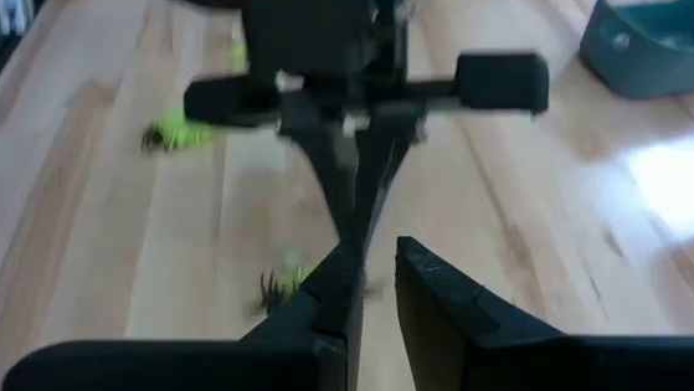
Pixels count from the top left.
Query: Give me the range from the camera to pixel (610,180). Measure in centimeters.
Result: 29.9 centimeters
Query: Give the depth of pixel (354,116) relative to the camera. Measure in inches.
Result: 8.4 inches
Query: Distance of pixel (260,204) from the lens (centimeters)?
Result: 26.9 centimeters
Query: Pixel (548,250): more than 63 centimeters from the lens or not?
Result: Nope
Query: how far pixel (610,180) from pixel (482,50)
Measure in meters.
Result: 0.171 meters
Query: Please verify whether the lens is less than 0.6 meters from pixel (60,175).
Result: Yep
